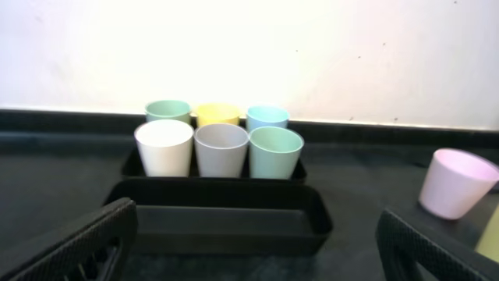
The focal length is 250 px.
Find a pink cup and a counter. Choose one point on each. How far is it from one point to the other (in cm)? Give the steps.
Pink cup: pixel (457, 181), depth ≈ 34.1 cm
Counter: pixel (54, 187), depth ≈ 36.9 cm
Difference in the image plane ≈ 57.1 cm
Depth difference = 36.9 − 34.1 = 2.8 cm
Distance = √(difference in the image plane² + depth difference²) = √(57.1² + 2.8²) = 57.2 cm
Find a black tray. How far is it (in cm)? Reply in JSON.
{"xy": [131, 165], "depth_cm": 36.4}
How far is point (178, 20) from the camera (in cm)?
43.5
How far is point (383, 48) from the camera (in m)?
0.467
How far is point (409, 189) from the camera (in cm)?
43.8
